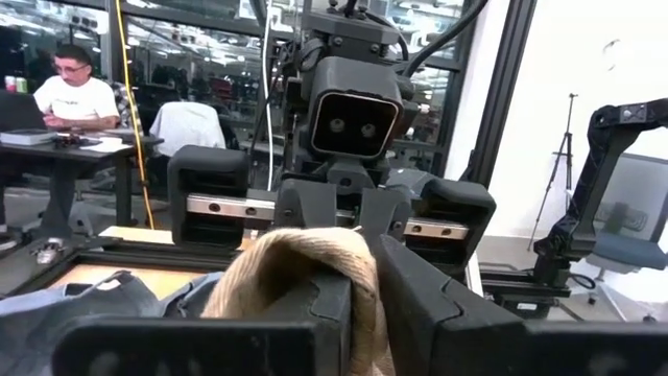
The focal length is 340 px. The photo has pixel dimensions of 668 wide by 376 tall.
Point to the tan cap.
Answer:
(308, 257)

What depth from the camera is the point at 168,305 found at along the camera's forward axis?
0.494 metres

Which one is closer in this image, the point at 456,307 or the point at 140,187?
the point at 456,307

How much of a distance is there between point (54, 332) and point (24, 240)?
2.596m

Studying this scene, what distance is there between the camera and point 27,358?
0.380 m

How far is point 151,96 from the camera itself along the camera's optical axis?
333.8cm

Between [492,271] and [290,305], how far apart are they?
85.1 centimetres

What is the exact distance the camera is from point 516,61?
0.606 meters

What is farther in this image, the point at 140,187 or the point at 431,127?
the point at 431,127

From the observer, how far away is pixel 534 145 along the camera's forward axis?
3.466 m

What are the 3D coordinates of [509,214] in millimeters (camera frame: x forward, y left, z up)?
(3646, -1870, -251)

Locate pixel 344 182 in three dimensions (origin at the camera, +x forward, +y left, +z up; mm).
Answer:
(207, -5, 6)

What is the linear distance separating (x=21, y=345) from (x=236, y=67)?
3481 millimetres

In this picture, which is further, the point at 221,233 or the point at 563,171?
the point at 563,171

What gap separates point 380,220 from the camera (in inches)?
7.32

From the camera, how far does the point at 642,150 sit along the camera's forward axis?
102.03 inches

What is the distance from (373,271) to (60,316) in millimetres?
487

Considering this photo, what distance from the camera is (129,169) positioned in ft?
6.700
